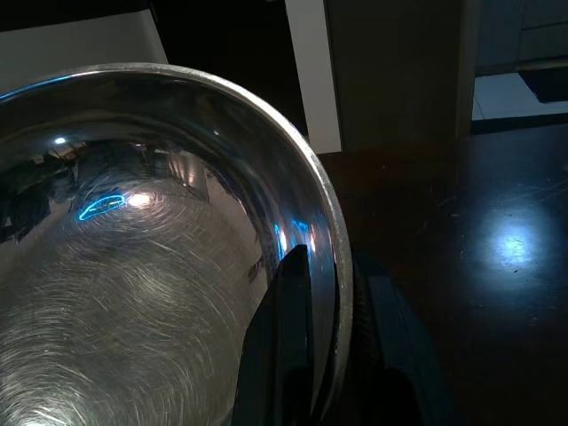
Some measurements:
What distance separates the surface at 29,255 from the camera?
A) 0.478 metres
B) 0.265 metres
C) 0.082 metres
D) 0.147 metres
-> D)
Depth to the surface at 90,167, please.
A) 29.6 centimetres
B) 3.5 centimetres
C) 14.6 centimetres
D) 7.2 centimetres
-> C)
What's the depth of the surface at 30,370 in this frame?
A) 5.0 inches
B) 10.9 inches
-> A)
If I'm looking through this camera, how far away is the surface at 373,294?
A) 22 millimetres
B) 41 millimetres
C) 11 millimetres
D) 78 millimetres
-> D)
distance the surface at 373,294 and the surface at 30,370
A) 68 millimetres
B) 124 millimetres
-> B)
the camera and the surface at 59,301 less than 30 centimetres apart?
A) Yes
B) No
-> A)
